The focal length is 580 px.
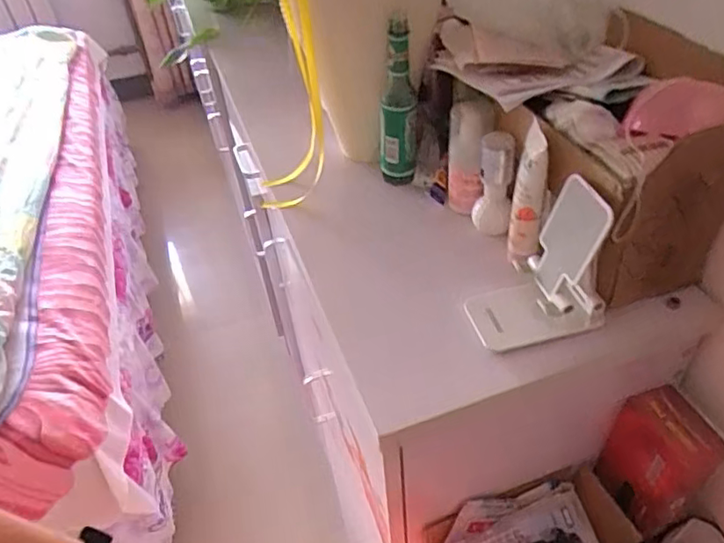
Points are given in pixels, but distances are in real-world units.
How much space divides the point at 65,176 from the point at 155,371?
55.0 centimetres

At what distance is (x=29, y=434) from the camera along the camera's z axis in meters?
0.910

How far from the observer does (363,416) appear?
759mm

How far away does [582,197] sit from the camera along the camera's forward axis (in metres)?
0.441

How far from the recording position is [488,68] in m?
0.554

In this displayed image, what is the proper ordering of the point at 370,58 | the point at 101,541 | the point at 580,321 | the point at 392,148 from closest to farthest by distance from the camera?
the point at 101,541, the point at 580,321, the point at 392,148, the point at 370,58

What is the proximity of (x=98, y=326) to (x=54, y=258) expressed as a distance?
236 mm

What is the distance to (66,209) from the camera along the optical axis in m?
1.401

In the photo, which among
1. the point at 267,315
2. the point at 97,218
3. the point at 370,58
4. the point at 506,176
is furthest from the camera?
the point at 267,315

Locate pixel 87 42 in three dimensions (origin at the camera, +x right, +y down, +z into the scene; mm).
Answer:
(-1057, -883, 2340)

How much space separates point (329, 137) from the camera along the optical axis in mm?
767

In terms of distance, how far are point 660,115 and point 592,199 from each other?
8.7 centimetres

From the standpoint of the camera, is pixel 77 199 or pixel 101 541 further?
pixel 77 199

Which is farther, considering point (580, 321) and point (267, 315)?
point (267, 315)

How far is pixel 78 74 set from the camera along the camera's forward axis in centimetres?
197.6

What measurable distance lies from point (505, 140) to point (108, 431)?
2.582ft

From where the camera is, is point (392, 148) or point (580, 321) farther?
point (392, 148)

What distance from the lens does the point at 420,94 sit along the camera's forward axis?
73.0 cm

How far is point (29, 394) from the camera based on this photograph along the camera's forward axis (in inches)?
38.00

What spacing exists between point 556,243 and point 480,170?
5.39 inches

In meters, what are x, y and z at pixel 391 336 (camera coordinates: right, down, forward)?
(0.042, 0.093, 0.815)

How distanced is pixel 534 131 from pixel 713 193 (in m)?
0.149

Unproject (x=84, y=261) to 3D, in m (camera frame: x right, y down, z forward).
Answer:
(-0.591, -0.021, 1.280)
